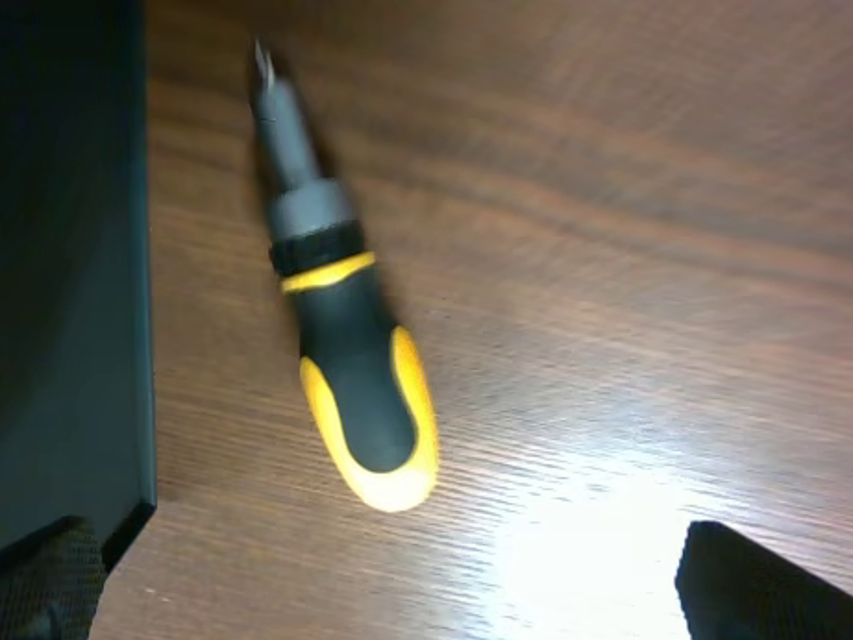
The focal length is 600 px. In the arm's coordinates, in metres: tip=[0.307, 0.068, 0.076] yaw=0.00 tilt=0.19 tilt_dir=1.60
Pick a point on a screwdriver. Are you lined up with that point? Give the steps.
Screwdriver: at (363, 378)
Spot straight below the gripper: (390, 419)
Error right in the image ≈ -0.006 m
Error up in the image ≈ 0.010 m
Image right, in the arm's axes = (cos(yaw), sin(yaw)) = (cos(0.00), sin(0.00)) = (1.000, 0.000)
Image up, in the arm's axes = (-sin(yaw), cos(yaw)) = (0.000, 1.000)
Move = error right · image right + error up · image up = -0.006 · (1.000, 0.000) + 0.010 · (0.000, 1.000) = (-0.006, 0.010) m
Goal = tip + move = (0.307, 0.068) + (-0.006, 0.010) = (0.301, 0.078) m
Length of the move = √((-0.006)² + 0.010²) = 0.012 m
Lined up (within 0.02 m)? 0.012 < 0.02, so yes
